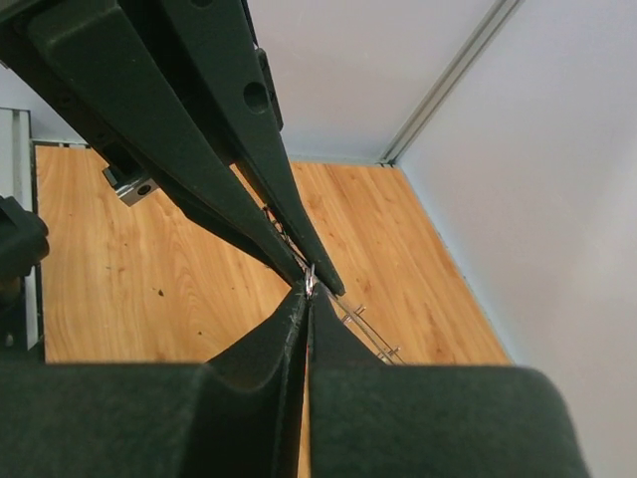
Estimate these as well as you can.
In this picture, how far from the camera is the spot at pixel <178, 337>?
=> 53.9 cm
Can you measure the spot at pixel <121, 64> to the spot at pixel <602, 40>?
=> 78.1 cm
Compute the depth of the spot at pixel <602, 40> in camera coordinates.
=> 65.2 cm
